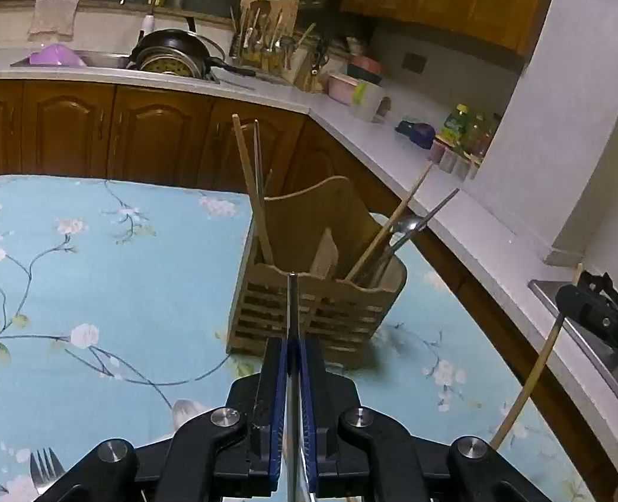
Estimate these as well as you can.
Query: Depth estimate for pixel 330,143, please.
A. 28.8cm
B. 58.1cm
C. 235.3cm
D. 116.9cm
Result: D
Query: In three-dimensional space, how far apart are pixel 409,281 and the wooden slatted utensil holder near 318,310?
A. 29.6cm
B. 41.5cm
Result: A
Query: The wooden slatted utensil holder near 318,310 is how far from the camera?
A. 34.1cm
B. 67.7cm
Result: A
Query: the fork near 45,467 or the light blue floral cloth near 69,293 nearer to camera
A. the light blue floral cloth
B. the fork
Result: B
